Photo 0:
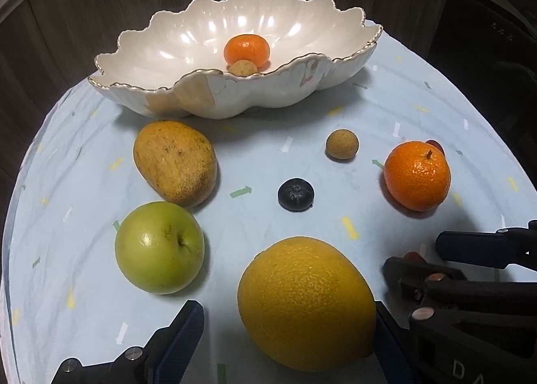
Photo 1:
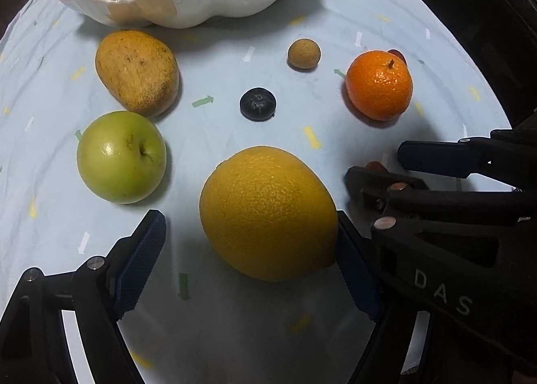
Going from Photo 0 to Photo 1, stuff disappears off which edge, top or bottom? Top
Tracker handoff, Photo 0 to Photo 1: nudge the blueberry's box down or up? Up
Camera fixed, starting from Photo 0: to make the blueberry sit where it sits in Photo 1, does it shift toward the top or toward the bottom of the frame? Toward the top
